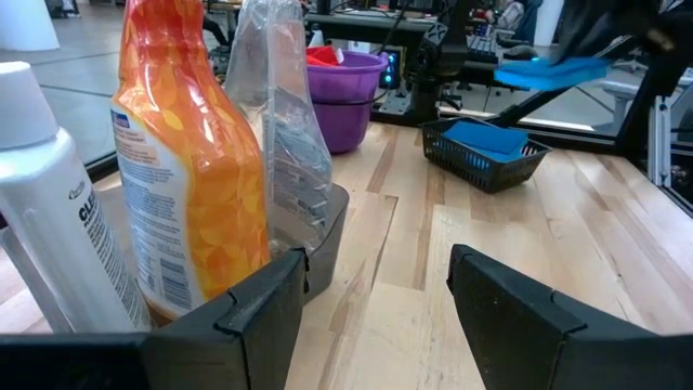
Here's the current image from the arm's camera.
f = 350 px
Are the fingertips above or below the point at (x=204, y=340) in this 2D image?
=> Above
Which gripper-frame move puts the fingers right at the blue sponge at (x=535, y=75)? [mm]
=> 195mm to the right, 52mm up, 314mm forward
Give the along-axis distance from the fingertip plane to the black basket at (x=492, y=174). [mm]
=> About 332mm
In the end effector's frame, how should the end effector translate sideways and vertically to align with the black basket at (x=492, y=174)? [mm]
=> 170mm to the right, 68mm down
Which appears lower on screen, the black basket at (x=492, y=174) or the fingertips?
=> The fingertips
